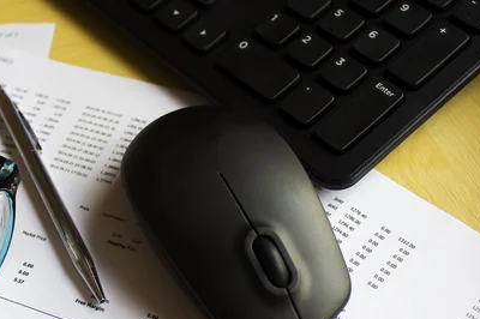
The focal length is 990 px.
Report the longest visible dimension of the enter key at x=359, y=114.
Answer: 1.3 inches.
From this photo, how wide is the enter key at x=359, y=114?
Answer: 0.6 inches.
What's the distance from my viewpoint to the computer mouse at x=237, y=223?
Answer: 13.4 inches.
